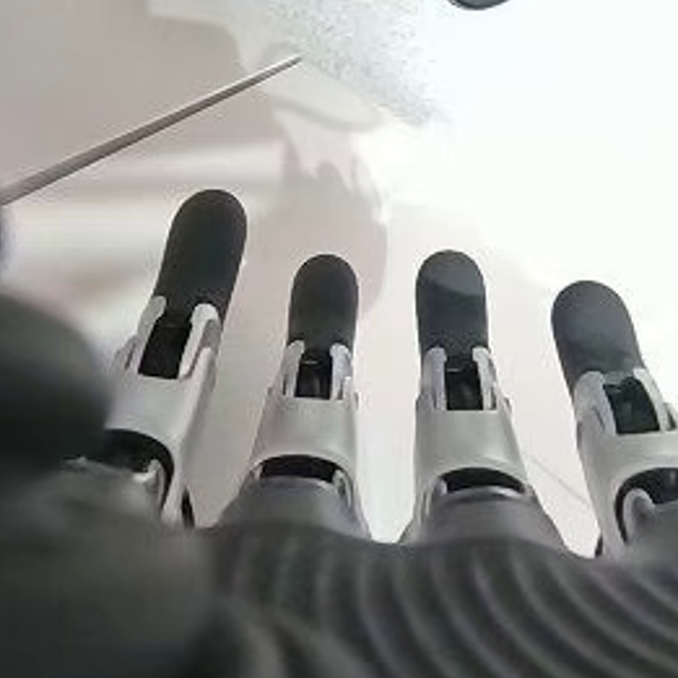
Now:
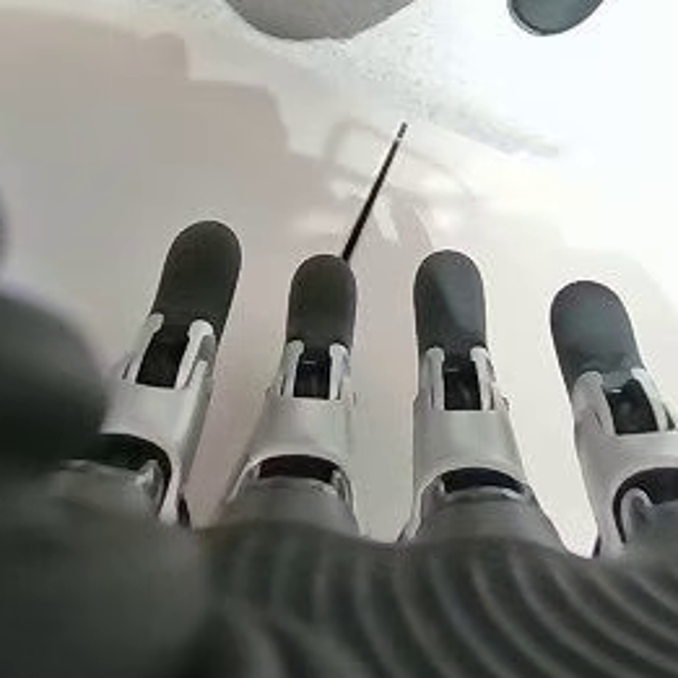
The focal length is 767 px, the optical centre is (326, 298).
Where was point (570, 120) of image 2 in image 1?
[474, 103]
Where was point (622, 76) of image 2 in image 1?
[532, 69]
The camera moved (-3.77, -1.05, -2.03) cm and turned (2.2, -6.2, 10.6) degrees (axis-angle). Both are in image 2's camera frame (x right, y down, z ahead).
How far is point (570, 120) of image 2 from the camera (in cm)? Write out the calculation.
Same point in image 1: (474, 103)
Lens distortion: small
Corrected for the turn = (474, 103) rotated by (-2.2, 6.2, -10.6) degrees = (523, 98)
Disparity in x = 523 - 570 = -47 px
Pixels from centre = 523 - 326 = 197 px
Depth = (focal length × move right - pixels from centre × move ahead) / disparity = (767 × (-3.77) - 197 × (-2.03)) / (-47) = (-2891.59 - (-399.91)) / (-47) = -2491.68 / (-47) = 53.0 cm
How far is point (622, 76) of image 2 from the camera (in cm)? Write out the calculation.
Same point in image 1: (532, 69)
Lens distortion: small
Corrected for the turn = (532, 69) rotated by (-2.2, 6.2, -10.6) degrees = (576, 51)
Disparity in x = 576 - 622 = -46 px
Pixels from centre = 576 - 326 = 250 px
Depth = (focal length × move right - pixels from centre × move ahead) / disparity = (767 × (-3.77) - 250 × (-2.03)) / (-46) = (-2891.59 - (-507.5)) / (-46) = -2384.09 / (-46) = 51.8 cm
